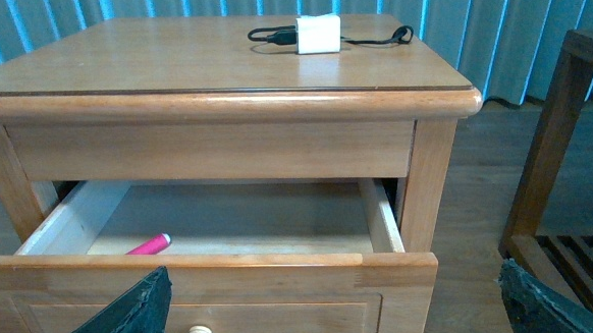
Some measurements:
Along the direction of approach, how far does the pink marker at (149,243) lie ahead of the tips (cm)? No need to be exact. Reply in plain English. Roughly 30 centimeters ahead of the tips.
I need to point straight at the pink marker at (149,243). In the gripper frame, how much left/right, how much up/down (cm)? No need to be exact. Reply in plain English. Move the gripper 18 centimeters to the left and 23 centimeters down.
